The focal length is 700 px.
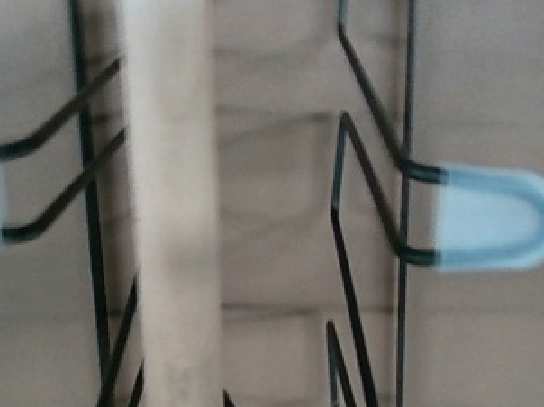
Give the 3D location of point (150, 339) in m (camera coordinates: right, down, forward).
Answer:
(-0.020, 0.023, 0.117)

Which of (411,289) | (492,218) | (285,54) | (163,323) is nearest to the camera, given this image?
(163,323)

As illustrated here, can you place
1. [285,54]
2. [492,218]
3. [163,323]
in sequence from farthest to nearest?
[285,54] → [492,218] → [163,323]

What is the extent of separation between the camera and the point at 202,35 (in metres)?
0.10

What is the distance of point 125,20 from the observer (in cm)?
10.1

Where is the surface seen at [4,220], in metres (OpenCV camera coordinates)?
(-0.114, 0.007, 0.293)

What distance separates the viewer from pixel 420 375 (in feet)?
1.03

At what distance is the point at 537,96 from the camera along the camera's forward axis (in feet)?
0.91

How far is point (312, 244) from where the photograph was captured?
0.970ft

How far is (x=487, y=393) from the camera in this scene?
31.6 cm

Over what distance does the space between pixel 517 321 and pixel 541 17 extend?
0.418 feet

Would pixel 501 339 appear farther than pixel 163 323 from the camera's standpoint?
Yes

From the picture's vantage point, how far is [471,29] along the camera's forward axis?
0.883 ft

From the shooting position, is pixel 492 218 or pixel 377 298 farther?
pixel 377 298

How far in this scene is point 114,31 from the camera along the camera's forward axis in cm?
26.9

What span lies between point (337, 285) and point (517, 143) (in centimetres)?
9.4

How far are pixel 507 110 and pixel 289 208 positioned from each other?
0.312 feet

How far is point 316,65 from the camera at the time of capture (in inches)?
10.75

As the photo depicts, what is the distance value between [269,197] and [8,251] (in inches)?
4.53

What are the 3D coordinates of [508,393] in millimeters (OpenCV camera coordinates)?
(104, 83, 316)

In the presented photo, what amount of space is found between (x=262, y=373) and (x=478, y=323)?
3.78 inches

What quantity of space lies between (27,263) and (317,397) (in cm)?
14.0
